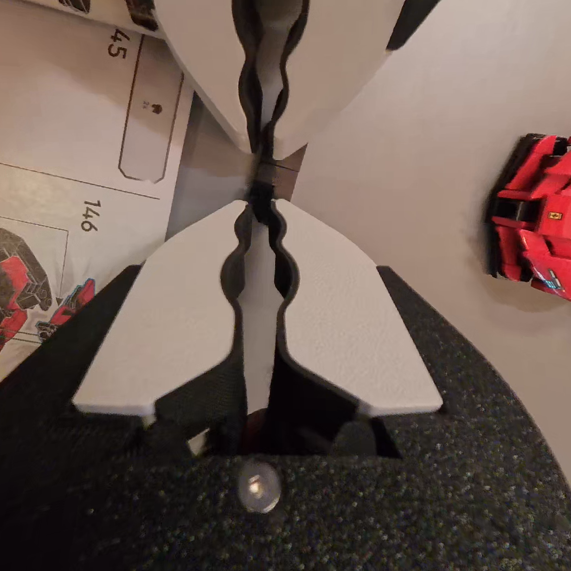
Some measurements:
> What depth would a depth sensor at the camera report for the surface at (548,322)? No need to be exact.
The camera is 8 inches from the surface at (548,322).
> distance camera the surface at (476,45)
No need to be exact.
6 inches.
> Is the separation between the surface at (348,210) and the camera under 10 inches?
yep
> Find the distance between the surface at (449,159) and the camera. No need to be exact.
Looks like 6 inches.
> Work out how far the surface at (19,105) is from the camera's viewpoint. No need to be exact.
That's 5 inches.
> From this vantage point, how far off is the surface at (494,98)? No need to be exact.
The depth is 6 inches.
